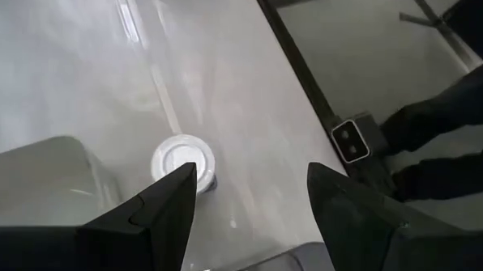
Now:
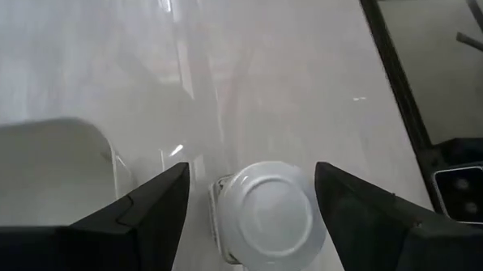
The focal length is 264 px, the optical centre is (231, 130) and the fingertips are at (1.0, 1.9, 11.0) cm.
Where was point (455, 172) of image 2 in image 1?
[340, 127]
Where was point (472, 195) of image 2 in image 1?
[352, 141]
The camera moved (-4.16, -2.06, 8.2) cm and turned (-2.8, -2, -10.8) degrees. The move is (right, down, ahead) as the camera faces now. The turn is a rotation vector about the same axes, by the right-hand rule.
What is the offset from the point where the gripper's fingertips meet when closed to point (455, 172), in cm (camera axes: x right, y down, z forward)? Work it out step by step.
Same point in image 1: (340, 127)
Lens distortion: small
With the camera's turn undone = (340, 127) rotated by (2.8, 2, 10.8) degrees = (351, 136)
Disparity in x = 351 - 455 = -104 px
Pixels from centre = 351 - 231 = 120 px
Depth = (focal length × move right - pixels from centre × move ahead) / disparity = (264 × (-4.16) - 120 × 8.2) / (-104) = (-1098.24 - 984) / (-104) = -2082.24 / (-104) = 20.0 cm
Right of the camera ≈ 17.2 cm
Down from the camera ≈ 3.3 cm
Offset = (right, down, depth) - fingertips = (17.2, 3.3, 20.0) - (1.0, 1.9, 11.0) = (16.2, 1.4, 9.0) cm
Between the fingers? no
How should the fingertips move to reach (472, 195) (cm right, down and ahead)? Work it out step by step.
Same point in image 1: (352, 141)
Lens distortion: small
With the camera's turn undone = (352, 141) rotated by (2.8, 2, 10.8) degrees = (360, 152)
Disparity in x = 360 - 472 = -112 px
Pixels from centre = 360 - 231 = 129 px
Depth = (focal length × move right - pixels from centre × move ahead) / disparity = (264 × (-4.16) - 129 × 8.2) / (-112) = (-1098.24 - 1057.8) / (-112) = -2156.04 / (-112) = 19.3 cm
Right of the camera ≈ 17.9 cm
Down from the camera ≈ 4.9 cm
Offset = (right, down, depth) - fingertips = (17.9, 4.9, 19.3) - (1.0, 1.9, 11.0) = (16.9, 3.0, 8.3) cm
Between the fingers? no
